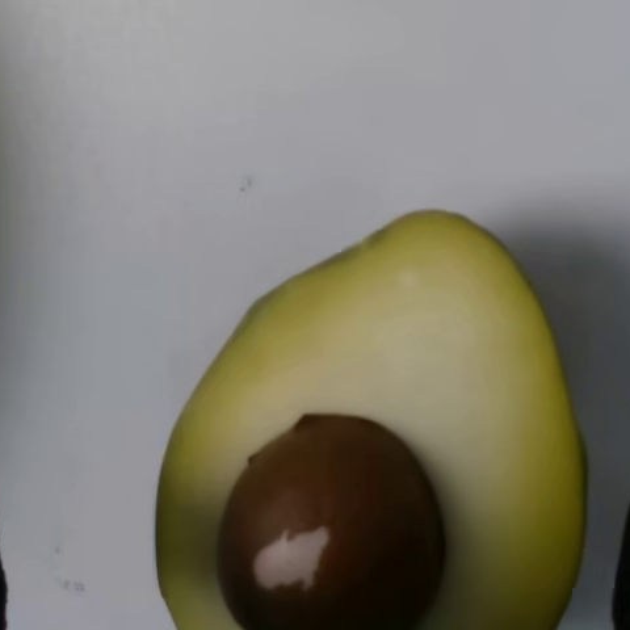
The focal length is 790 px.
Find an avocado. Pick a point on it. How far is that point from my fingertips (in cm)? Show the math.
Where the fingertips would meet: at (306, 523), depth: about 12.0 cm
Avocado: at (383, 446), depth: about 10.5 cm
Forward = object depth - fingertip depth = 10.5 - 12.0 = -1.5 cm
Right of the fingertips: about 1.0 cm
Down from the fingertips: about -1.4 cm
Distance = sqrt(forward^2 + right^2 + down^2) = sqrt((-1.5)^2 + 1.0^2 + (-1.4)^2) = 2.3 cm
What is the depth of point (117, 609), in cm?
17.8
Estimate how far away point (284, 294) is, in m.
0.112
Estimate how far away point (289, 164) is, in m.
0.135
